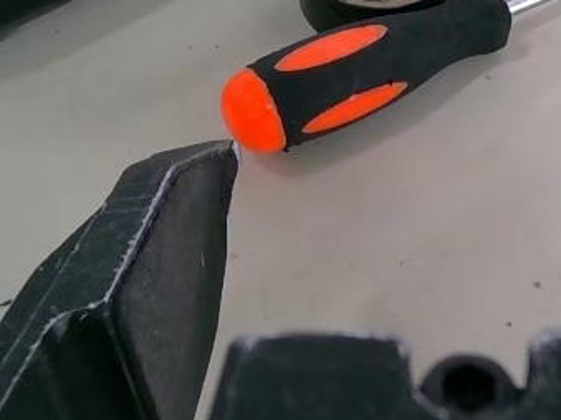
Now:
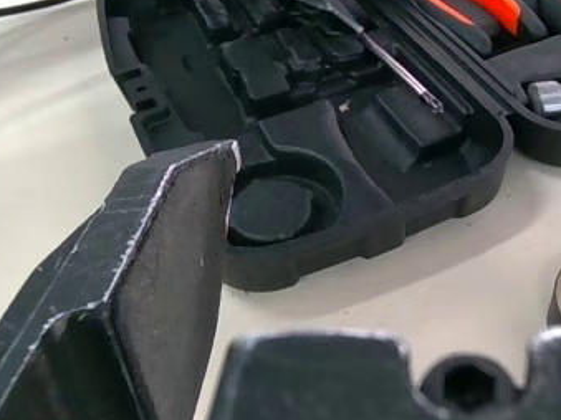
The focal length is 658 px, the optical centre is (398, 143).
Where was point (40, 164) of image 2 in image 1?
out of view
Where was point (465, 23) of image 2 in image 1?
out of view
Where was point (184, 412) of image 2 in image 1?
on the gripper
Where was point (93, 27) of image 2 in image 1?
out of view
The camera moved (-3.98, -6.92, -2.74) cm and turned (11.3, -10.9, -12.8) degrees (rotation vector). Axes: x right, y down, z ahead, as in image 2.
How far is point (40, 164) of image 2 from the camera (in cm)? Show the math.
Match in image 1: out of view, so can't triangulate
Depth ~ 30.2 cm
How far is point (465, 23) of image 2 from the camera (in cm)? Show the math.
Match in image 1: out of view, so can't triangulate
Depth ~ 35.2 cm
